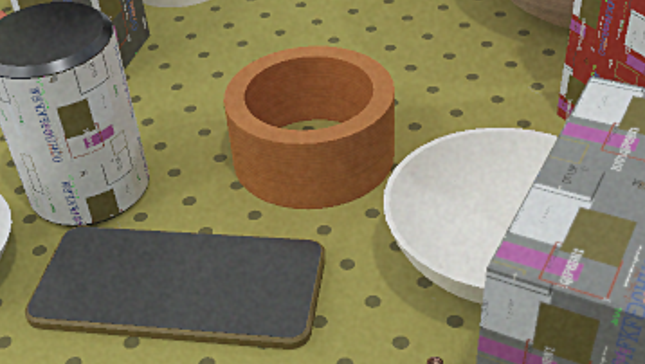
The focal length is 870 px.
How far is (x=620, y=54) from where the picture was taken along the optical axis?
0.49 meters

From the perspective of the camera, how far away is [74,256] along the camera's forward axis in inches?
18.61

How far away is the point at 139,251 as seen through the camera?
0.47 metres

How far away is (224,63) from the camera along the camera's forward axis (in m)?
0.63

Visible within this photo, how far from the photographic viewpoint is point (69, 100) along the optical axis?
447 millimetres

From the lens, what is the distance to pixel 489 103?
575mm

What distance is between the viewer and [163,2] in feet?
2.29

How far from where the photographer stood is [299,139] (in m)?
0.48

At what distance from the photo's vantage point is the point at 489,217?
1.592ft
